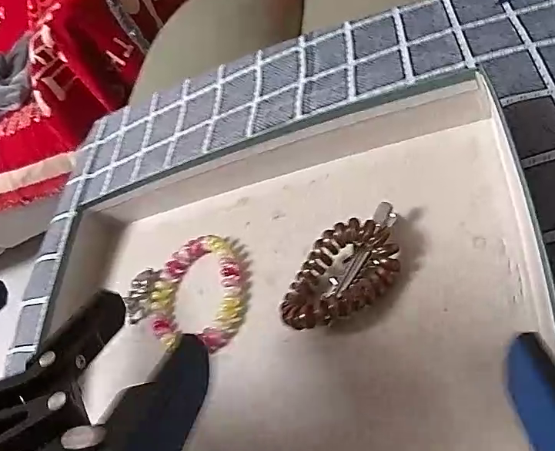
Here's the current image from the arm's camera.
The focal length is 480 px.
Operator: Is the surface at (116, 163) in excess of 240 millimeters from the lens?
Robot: Yes
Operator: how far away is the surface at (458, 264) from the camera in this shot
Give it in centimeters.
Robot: 19 centimeters
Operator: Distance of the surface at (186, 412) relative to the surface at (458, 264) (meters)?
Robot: 0.14 meters
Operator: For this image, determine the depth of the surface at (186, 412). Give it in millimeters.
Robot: 103 millimeters
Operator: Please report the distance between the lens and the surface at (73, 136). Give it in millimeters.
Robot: 866 millimeters
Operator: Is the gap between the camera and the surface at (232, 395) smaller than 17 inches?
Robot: Yes
